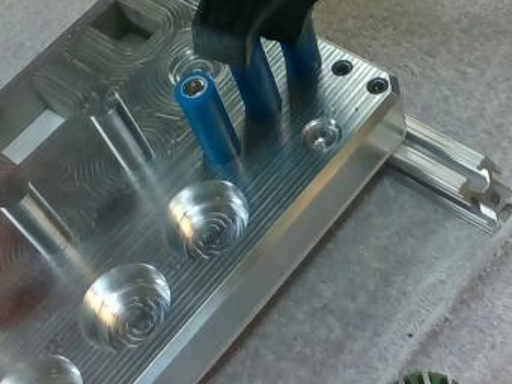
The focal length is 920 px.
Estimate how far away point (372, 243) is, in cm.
44.4
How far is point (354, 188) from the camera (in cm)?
43.4
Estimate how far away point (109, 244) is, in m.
0.408
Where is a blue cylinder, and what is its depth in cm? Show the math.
Position in the image: (195, 92)
Endpoints: (191, 127), (226, 109)
Size in the image = sqrt((226 - 191)**2 + (127 - 109)**2) = 39 px
Real size ~ 1.7 cm
Depth = focal length * real size / size in the image = 920 * 1.7 / 39 = 40.1 cm
